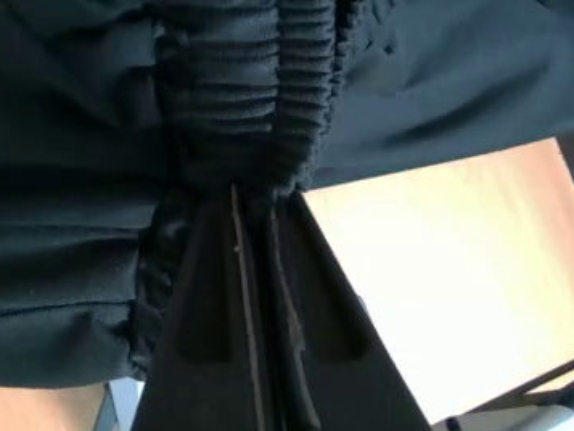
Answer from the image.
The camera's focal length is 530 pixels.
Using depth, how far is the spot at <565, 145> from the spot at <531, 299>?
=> Approximately 1.4 feet.
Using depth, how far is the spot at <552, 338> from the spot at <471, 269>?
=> Approximately 1.0 feet.
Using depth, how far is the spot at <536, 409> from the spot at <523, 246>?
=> Approximately 4.0 feet.
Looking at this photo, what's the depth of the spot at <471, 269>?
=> Approximately 4.9 feet.
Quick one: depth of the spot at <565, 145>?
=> Approximately 5.1 feet.
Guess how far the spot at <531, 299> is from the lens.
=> Approximately 5.1 feet.
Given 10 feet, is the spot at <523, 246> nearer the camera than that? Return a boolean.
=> True
